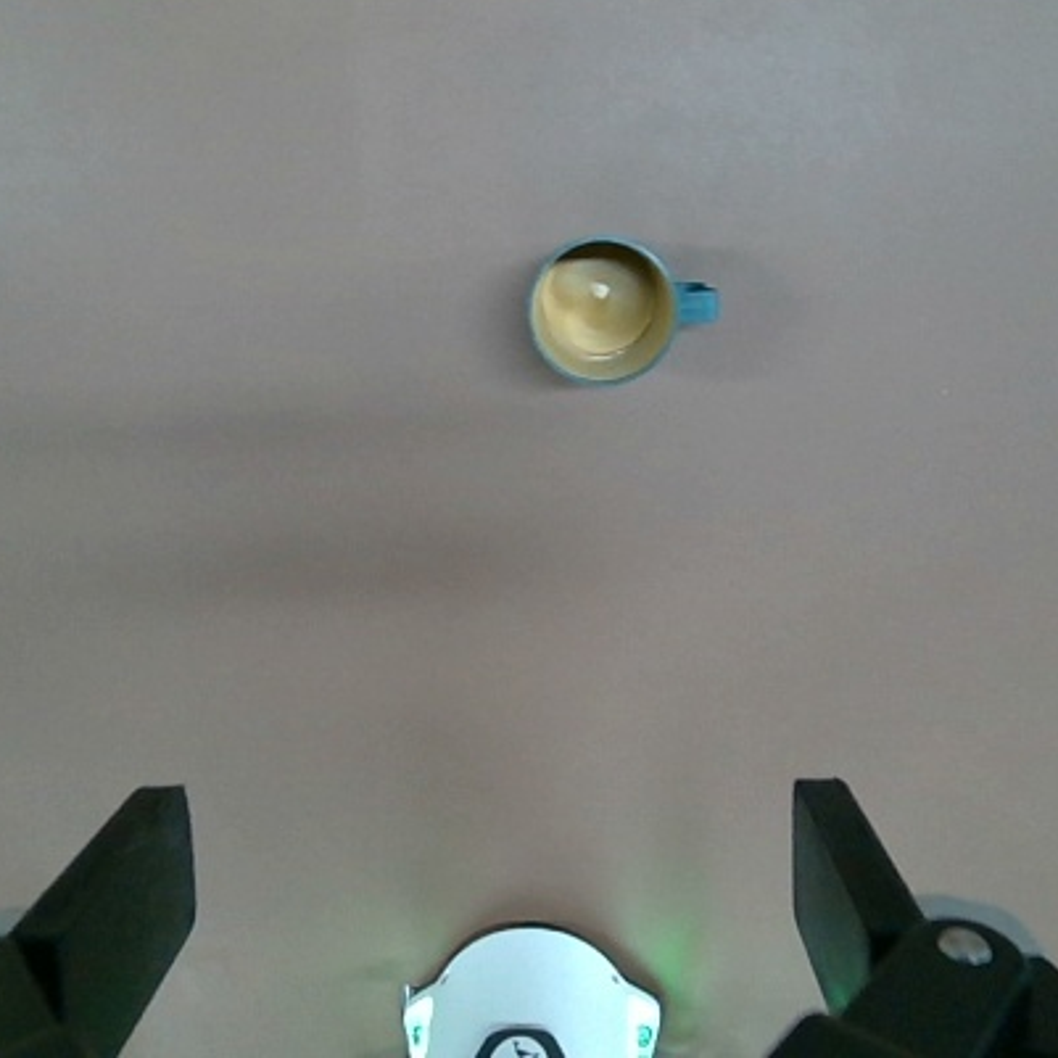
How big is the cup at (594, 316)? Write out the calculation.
Actual span: about 9.4 cm
Opposite edges: (544, 355), (664, 264)
Span in pixels = sqrt((664 - 544)^2 + (355 - 264)^2) = 151 px
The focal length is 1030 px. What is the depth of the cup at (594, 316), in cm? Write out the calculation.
Depth = focal length * actual span / span in pixels = 1030 * 9.4 / 151 = 64.1 cm
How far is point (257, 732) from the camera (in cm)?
72.4
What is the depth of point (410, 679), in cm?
71.1
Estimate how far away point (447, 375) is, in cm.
66.7
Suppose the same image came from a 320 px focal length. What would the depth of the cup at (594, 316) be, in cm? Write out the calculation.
Depth = focal length * actual span / span in pixels = 320 * 9.4 / 151 = 19.9 cm
